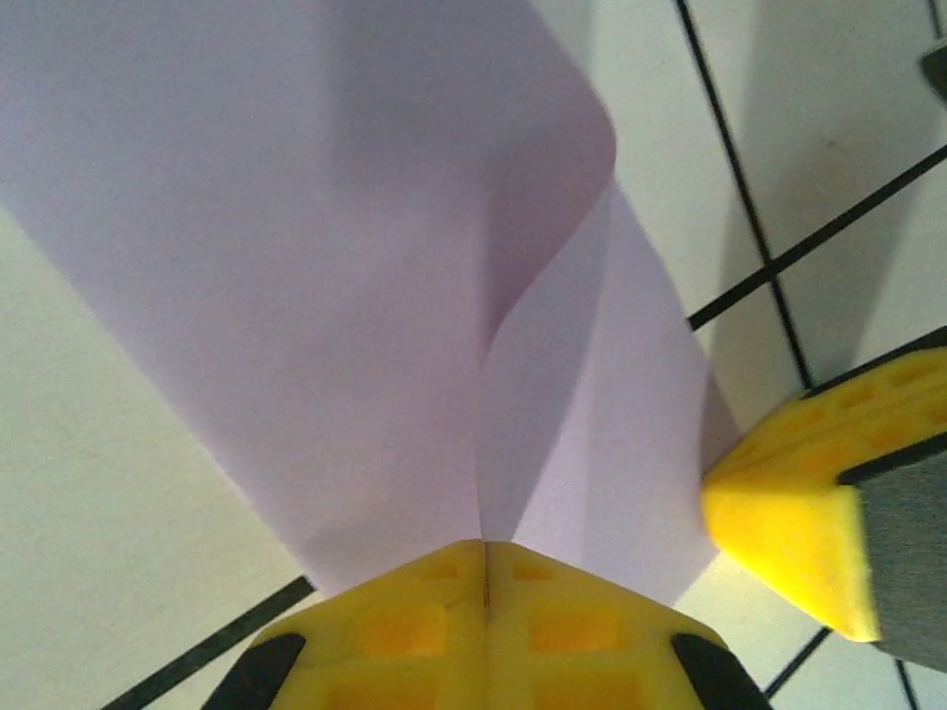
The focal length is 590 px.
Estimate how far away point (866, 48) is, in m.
0.163
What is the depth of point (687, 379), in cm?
13.8
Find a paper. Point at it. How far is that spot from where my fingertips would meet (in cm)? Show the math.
Where the fingertips would meet: pixel (479, 571), depth ≈ 9.4 cm
Paper: pixel (311, 200), depth ≈ 10.0 cm
Forward = object depth − fingertip depth = 10.0 − 9.4 = 0.6 cm
Right of the fingertips ≈ -2.9 cm
Down from the fingertips ≈ -6.1 cm
Distance = √(forward² + right² + down²) = √(0.6² + (-2.9)² + (-6.1)²) = 6.8 cm
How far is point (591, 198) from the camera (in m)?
0.125
